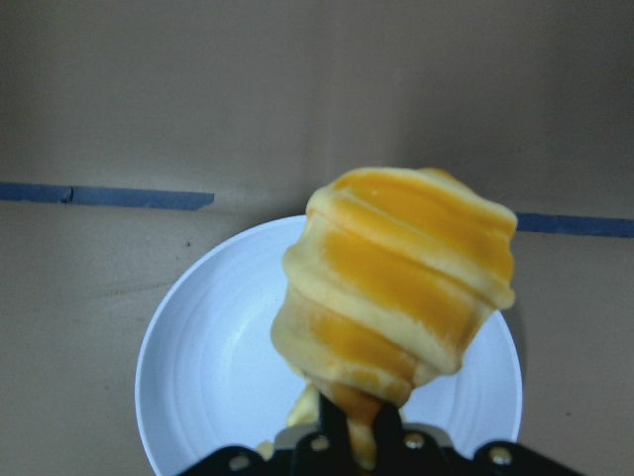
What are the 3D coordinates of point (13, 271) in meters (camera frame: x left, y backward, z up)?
(0.173, -0.255, -0.020)

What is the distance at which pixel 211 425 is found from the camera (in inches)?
10.27

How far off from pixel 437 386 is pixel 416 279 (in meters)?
0.17

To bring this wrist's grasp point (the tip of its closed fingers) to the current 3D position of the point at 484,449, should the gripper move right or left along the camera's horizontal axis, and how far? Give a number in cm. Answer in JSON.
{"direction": "right", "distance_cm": 2.7}

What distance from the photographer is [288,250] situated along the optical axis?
0.13 metres

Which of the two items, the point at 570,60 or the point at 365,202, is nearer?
the point at 365,202

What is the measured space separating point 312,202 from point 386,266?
2.9 centimetres

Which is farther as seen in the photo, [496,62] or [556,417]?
[556,417]

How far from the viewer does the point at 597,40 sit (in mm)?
234

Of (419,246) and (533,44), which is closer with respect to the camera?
(419,246)

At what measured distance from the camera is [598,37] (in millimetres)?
233

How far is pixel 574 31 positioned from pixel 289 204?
172 millimetres

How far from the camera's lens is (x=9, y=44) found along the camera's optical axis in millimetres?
237

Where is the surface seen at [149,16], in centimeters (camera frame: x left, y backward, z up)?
(8.9, -23.5, 11.2)

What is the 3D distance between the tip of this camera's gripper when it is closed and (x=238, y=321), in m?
0.11

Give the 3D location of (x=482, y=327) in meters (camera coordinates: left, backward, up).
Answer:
(-0.084, -0.241, -0.049)

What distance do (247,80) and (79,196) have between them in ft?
0.36

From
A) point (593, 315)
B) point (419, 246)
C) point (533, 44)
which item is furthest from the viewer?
point (593, 315)

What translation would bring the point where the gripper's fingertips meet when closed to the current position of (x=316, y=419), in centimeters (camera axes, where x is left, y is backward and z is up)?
(1.3, 3.0, 0.8)

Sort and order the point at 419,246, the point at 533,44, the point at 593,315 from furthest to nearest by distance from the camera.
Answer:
the point at 593,315 → the point at 533,44 → the point at 419,246

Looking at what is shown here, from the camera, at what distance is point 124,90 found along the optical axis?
0.24 metres

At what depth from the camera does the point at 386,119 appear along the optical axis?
24.1 cm

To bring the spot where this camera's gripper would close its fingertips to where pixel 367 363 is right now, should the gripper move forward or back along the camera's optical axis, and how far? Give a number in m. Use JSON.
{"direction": "back", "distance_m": 0.046}

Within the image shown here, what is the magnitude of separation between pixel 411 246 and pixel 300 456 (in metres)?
0.06

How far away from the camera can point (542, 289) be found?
9.96 inches

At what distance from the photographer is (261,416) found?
0.26 meters

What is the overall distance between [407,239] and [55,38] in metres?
0.23
